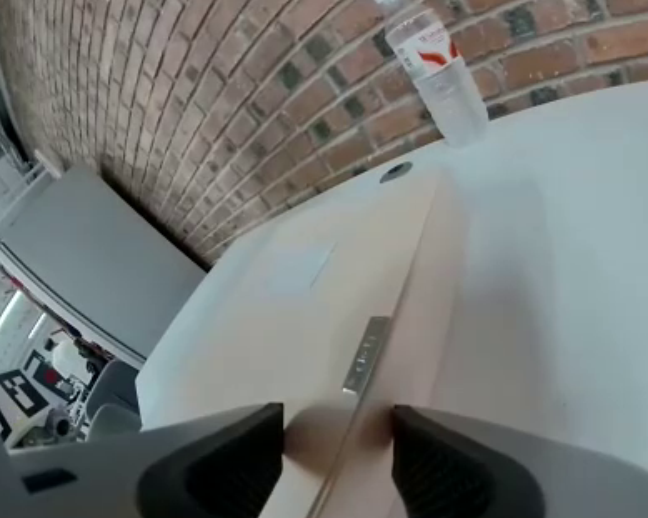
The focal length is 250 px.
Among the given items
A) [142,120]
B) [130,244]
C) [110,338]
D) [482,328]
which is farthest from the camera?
[130,244]

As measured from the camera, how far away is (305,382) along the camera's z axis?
0.111 metres

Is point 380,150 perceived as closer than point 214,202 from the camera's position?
Yes

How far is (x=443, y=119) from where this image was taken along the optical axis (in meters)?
0.295

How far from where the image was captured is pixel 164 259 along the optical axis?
1067mm

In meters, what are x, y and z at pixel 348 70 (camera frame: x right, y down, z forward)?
(0.039, -0.315, 0.372)

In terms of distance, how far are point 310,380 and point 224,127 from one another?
642mm

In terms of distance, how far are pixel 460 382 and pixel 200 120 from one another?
734mm

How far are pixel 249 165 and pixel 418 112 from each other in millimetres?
434

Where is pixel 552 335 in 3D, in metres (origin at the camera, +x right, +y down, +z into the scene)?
(0.128, 0.040, 0.107)

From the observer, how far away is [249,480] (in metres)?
0.067

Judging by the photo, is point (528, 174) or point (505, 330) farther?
point (528, 174)

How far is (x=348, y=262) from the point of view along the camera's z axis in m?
0.146

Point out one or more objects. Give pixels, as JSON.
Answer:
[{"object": "water bottle", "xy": [435, 64]}]

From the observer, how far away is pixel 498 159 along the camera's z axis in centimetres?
24.1

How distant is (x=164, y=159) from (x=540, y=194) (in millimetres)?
968

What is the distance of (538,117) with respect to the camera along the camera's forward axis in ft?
0.795

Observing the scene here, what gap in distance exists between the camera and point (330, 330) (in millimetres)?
122
